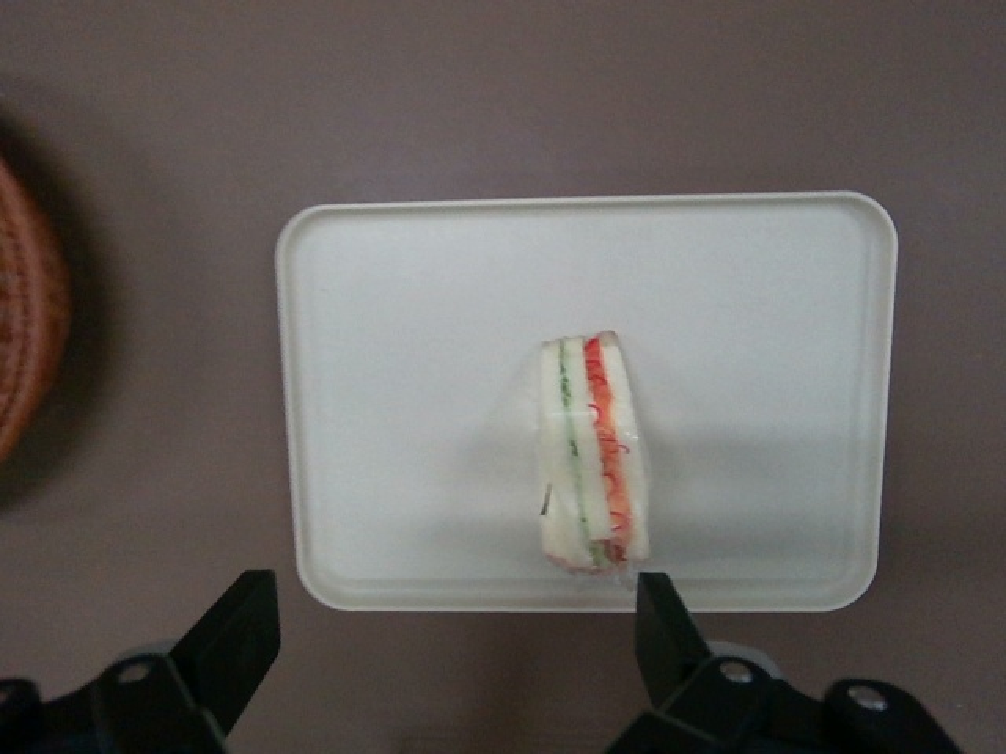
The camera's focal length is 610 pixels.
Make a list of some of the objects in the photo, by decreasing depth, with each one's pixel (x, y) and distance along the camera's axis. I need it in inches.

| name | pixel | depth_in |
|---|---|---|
| white tray | [755, 330] | 14.7 |
| brown wicker basket | [35, 302] | 13.5 |
| wrapped sandwich | [593, 512] | 13.4 |

